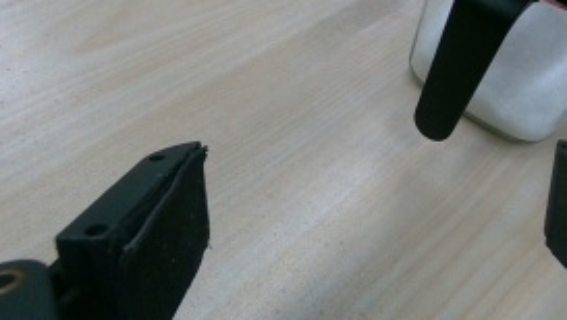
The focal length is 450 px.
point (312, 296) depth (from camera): 15 cm
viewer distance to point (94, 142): 18 cm
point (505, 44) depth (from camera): 15 cm
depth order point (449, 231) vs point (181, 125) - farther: Point (181, 125)
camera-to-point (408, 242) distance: 16 cm
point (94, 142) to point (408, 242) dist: 12 cm
